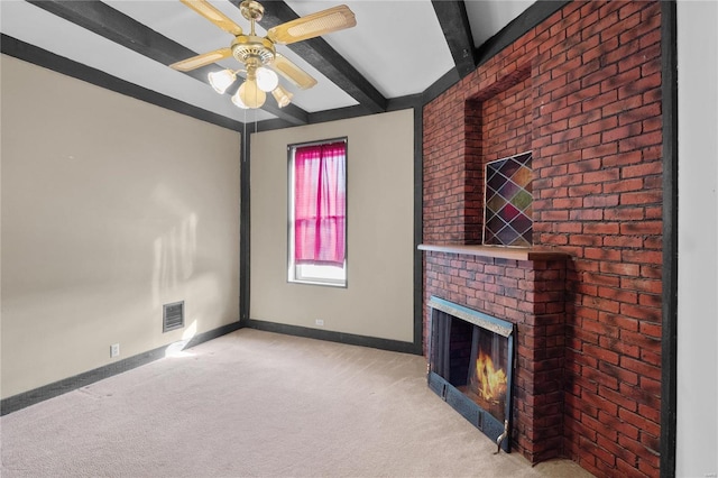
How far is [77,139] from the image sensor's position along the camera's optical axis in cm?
304

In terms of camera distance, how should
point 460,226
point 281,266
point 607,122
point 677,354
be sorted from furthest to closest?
point 281,266 > point 460,226 > point 607,122 > point 677,354

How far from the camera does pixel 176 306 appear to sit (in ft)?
12.9

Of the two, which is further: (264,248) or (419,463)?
(264,248)

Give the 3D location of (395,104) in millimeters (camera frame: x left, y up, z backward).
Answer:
(-413, 1518, -3910)

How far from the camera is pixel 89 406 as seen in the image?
8.98 ft

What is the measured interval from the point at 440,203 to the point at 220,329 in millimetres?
3204

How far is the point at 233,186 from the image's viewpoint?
4.70 m

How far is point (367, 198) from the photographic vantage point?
4.11 meters

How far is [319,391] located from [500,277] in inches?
71.3

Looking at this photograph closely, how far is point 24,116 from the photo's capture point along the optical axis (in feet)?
8.85

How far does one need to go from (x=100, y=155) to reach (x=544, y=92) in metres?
3.74

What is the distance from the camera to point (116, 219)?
10.9 ft

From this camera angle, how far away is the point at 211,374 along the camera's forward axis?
3.35 metres

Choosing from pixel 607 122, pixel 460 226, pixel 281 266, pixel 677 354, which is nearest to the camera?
pixel 677 354

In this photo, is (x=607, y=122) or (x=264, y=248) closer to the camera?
(x=607, y=122)

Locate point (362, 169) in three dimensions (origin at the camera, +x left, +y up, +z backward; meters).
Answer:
(-0.05, 0.82, -4.12)

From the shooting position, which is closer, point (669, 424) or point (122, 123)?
point (669, 424)

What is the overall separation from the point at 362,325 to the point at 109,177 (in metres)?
3.03

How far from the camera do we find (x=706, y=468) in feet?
4.80

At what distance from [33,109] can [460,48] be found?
342 centimetres

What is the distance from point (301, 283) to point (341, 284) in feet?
1.85

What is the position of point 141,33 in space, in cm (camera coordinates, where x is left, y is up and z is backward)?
(161, 153, -257)
